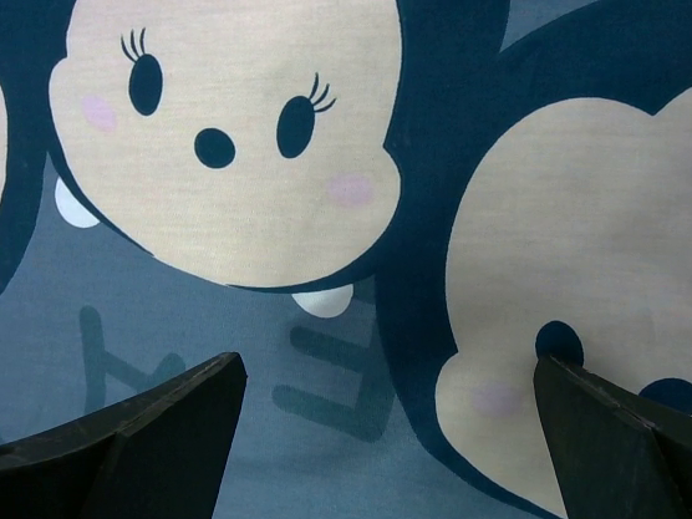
**What lateral correction lines the TCP up with the cloth located at (304, 495) in inches? Answer in a sentence.**
Relative to the jaws, the side-to-side position of the cloth located at (304, 495) is 1.2 in left.

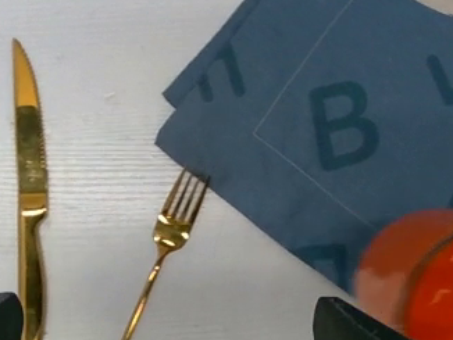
**What lateral correction lines the TCP up with the cloth located at (374, 83) in inches? Answer in a sentence.**
Relative to the jaws, the side-to-side position of the cloth located at (374, 83) is 5.2 in right.

